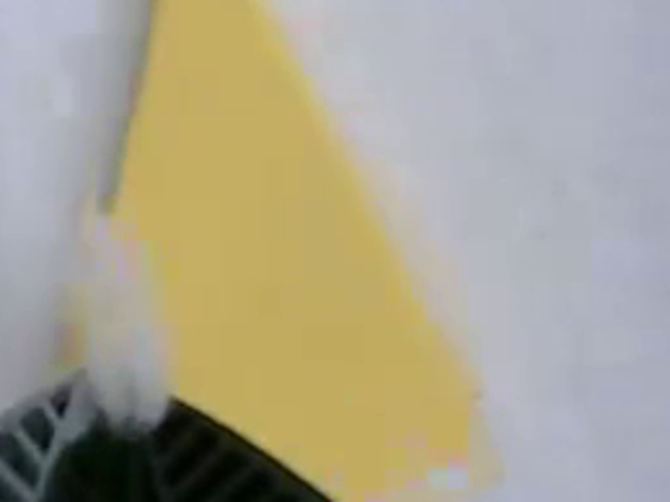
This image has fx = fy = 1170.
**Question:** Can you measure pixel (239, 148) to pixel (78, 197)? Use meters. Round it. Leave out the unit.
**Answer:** 0.02

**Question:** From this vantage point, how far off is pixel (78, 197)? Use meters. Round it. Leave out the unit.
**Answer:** 0.14

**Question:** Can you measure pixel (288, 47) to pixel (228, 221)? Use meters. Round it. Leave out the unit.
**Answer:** 0.02

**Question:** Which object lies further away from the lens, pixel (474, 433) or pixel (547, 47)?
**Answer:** pixel (474, 433)

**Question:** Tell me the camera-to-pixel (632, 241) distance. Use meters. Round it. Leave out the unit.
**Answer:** 0.14

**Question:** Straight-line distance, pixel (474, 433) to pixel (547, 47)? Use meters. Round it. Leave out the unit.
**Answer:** 0.05

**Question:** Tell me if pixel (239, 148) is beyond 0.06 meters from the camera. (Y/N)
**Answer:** Y

